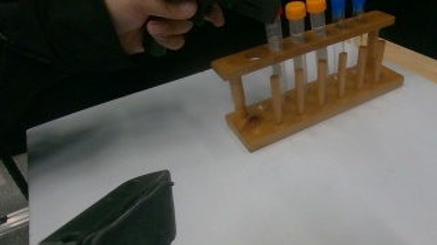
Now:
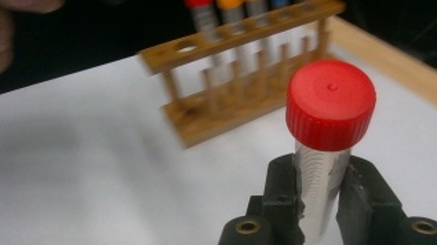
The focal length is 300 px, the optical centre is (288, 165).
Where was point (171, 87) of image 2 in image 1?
[237, 95]
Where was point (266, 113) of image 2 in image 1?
[325, 119]
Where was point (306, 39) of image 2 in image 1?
[361, 49]
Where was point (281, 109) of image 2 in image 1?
[339, 115]
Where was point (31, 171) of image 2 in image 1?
[109, 175]
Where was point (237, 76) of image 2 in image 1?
[298, 84]
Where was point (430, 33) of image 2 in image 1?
out of view
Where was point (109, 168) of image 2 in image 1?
[180, 171]
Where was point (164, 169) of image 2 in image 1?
[232, 171]
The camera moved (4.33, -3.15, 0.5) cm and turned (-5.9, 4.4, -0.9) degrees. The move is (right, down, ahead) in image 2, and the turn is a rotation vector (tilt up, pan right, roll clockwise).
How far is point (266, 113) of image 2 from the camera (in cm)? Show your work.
Same point in image 1: (325, 119)
Lens distortion: small
Without the rotation = (325, 119) rotated by (5.9, -4.4, 0.9) degrees = (303, 88)
Parallax in x = 303 - 266 = 37 px
Pixels from centre = 303 - 288 = 15 px
Depth = (focal length * move right - pixels from centre * move ahead) / parallax = (300 * 4.33 - 15 * 0.5) / 37 = (1299 - 7.5) / 37 = 1291.5 / 37 = 34.9 cm
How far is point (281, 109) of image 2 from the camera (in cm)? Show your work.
Same point in image 1: (339, 115)
Lens distortion: small
Without the rotation = (339, 115) rotated by (5.9, -4.4, 0.9) degrees = (317, 84)
Parallax in x = 317 - 281 = 36 px
Pixels from centre = 317 - 288 = 29 px
Depth = (focal length * move right - pixels from centre * move ahead) / parallax = (300 * 4.33 - 29 * 0.5) / 36 = (1299 - 14.5) / 36 = 1284.5 / 36 = 35.7 cm
